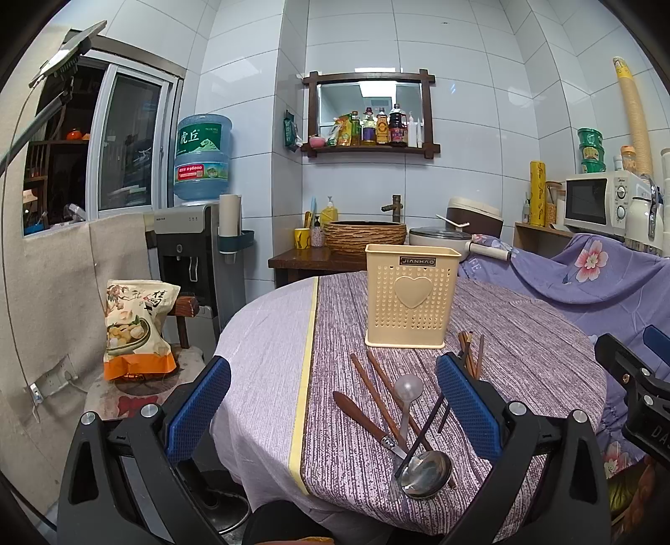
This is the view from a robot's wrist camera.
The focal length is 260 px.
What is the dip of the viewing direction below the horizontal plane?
14 deg
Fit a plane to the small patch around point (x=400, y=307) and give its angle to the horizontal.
85 deg
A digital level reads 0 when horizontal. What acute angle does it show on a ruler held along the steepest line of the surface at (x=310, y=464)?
0 deg
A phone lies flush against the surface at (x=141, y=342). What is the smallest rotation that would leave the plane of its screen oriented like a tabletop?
47 deg
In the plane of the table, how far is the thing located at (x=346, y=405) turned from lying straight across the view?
56 deg
